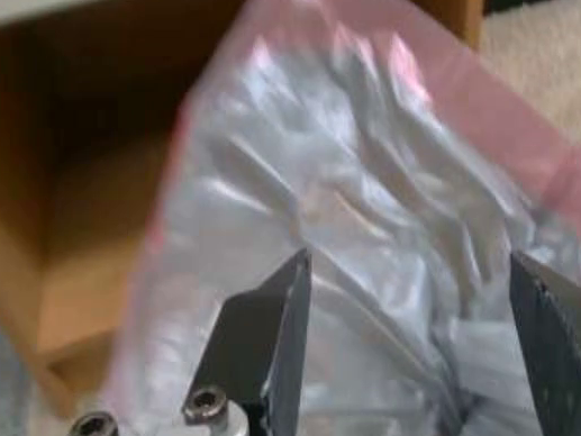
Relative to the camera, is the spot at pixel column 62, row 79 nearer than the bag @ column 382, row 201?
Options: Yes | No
No
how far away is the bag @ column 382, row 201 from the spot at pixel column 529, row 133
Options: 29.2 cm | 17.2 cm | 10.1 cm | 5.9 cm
5.9 cm
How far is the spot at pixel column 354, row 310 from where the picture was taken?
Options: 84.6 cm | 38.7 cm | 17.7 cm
17.7 cm
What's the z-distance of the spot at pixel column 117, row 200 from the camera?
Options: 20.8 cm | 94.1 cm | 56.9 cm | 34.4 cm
56.9 cm
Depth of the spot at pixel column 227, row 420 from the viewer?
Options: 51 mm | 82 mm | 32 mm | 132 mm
82 mm
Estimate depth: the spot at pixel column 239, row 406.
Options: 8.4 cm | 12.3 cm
8.4 cm
